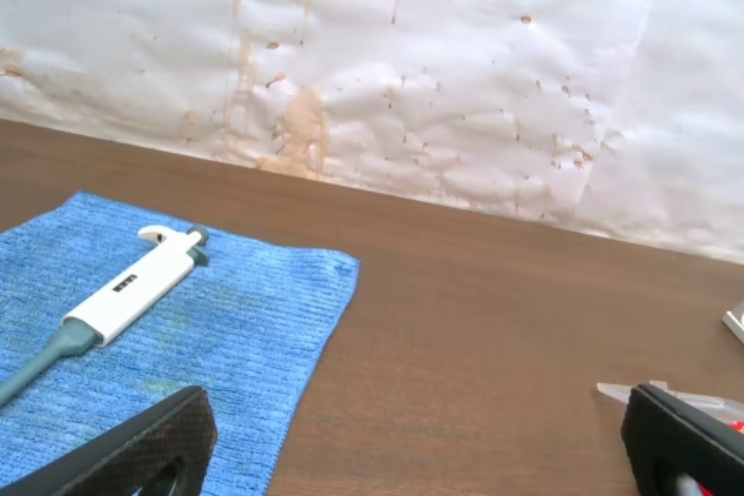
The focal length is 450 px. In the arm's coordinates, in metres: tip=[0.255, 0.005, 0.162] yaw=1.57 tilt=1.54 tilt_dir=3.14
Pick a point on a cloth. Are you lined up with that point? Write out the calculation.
Cloth: at (232, 335)
Spot straight below the gripper: below the image
Error right in the image ≈ -0.110 m
Error up in the image ≈ 0.183 m
Image right, in the arm's axes = (cos(yaw), sin(yaw)) = (cos(1.57), sin(1.57)) = (0.001, 1.000)
Image up, in the arm's axes = (-sin(yaw), cos(yaw)) = (-1.000, 0.001)
Move = error right · image right + error up · image up = -0.110 · (0.001, 1.000) + 0.183 · (-1.000, 0.001) = (-0.183, -0.110) m
New position = tip + move = (0.255, 0.005) + (-0.183, -0.110) = (0.072, -0.105) m
Distance to move = √((-0.183)² + (-0.110)²) = 0.214 m
Lined up (within 0.02 m)? 0.214 ≥ 0.02, so no
